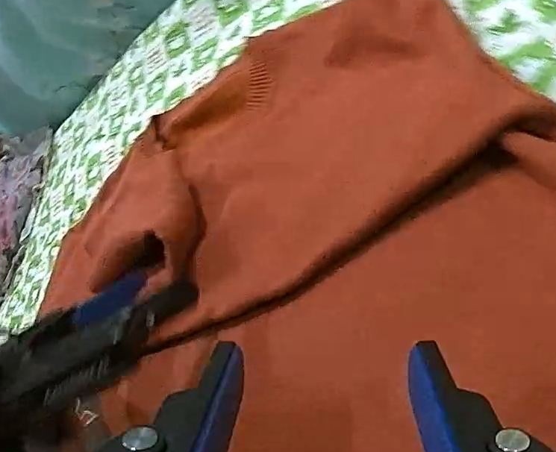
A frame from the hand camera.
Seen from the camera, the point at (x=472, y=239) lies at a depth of 17 centimeters.
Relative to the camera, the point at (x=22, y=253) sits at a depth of 66 centimeters.
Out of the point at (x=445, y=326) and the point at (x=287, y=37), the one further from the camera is the point at (x=287, y=37).
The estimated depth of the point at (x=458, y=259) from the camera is 17 centimeters.
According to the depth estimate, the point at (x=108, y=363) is 19 centimeters from the camera.
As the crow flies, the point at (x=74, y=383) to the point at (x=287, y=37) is 31 centimeters.
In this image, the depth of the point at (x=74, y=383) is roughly 18 centimeters.
